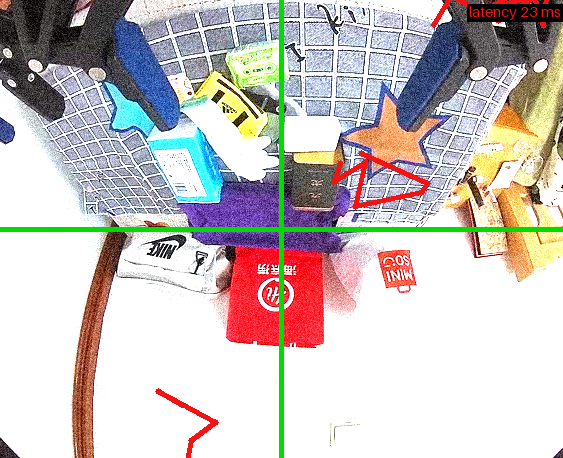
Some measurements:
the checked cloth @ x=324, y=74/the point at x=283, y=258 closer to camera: the checked cloth @ x=324, y=74
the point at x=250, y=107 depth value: 316 millimetres
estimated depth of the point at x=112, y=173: 499 millimetres
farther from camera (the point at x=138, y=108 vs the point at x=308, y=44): the point at x=138, y=108
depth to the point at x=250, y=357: 649 millimetres
